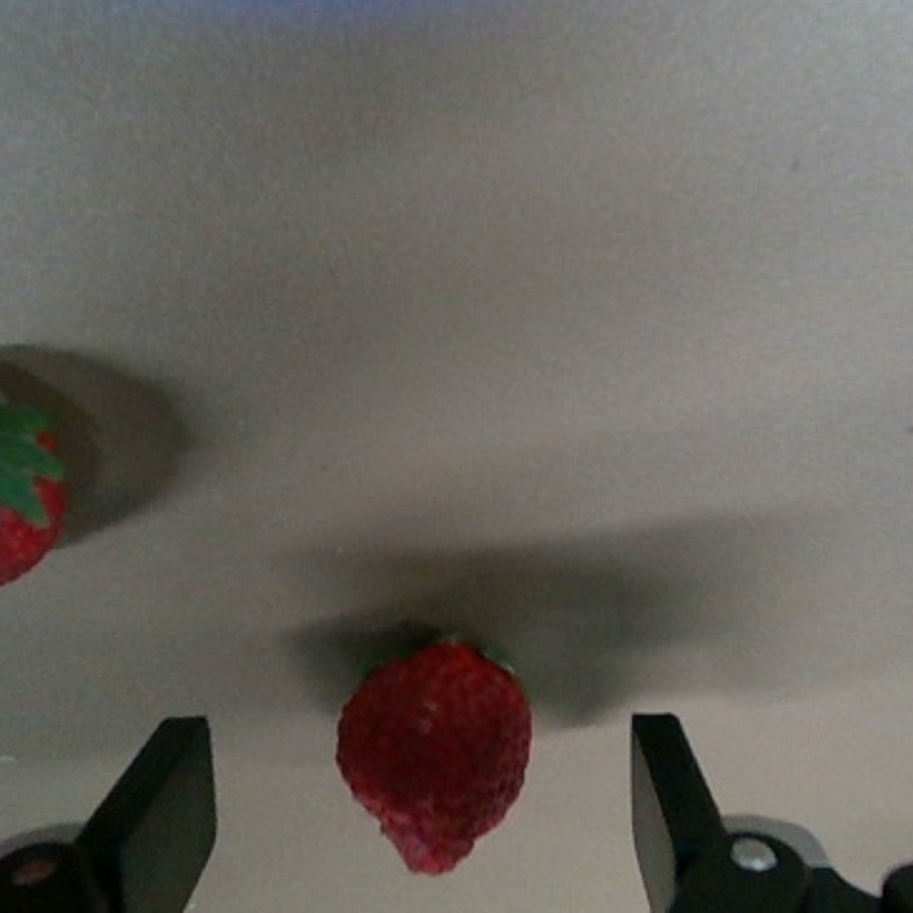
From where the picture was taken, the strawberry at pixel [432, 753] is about 14.8 centimeters away.
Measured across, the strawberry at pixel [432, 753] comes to 3.1 centimeters.
